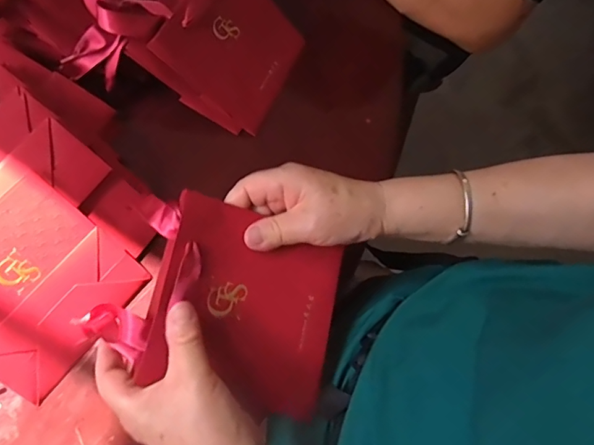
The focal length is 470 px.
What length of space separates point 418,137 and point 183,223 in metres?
1.31

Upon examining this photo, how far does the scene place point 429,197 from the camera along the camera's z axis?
362mm

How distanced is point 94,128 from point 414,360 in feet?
1.14

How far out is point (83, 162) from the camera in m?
0.39

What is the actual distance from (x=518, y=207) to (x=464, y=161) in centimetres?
126.9

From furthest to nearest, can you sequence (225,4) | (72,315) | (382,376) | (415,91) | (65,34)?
(415,91), (225,4), (65,34), (72,315), (382,376)

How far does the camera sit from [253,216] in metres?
0.36

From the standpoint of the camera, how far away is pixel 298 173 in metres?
0.35

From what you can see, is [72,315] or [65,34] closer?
[72,315]

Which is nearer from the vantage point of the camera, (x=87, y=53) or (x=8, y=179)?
(x=8, y=179)

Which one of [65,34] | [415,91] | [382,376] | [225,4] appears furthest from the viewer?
[415,91]

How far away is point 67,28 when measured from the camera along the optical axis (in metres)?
0.42

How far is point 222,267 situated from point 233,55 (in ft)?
0.82

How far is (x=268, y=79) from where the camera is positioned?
507 millimetres

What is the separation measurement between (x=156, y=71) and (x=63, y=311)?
240 mm

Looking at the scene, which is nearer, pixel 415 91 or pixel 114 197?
pixel 114 197

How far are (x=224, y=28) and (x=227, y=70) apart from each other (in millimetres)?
43

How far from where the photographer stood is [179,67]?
1.462ft

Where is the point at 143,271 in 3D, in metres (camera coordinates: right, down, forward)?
(-0.140, 0.044, 0.415)

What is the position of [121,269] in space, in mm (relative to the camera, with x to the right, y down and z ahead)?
(-156, 41, 403)

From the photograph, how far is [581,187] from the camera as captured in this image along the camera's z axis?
0.34 metres

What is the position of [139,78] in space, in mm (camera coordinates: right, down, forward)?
(-166, -152, 473)

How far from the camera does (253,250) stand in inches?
13.98
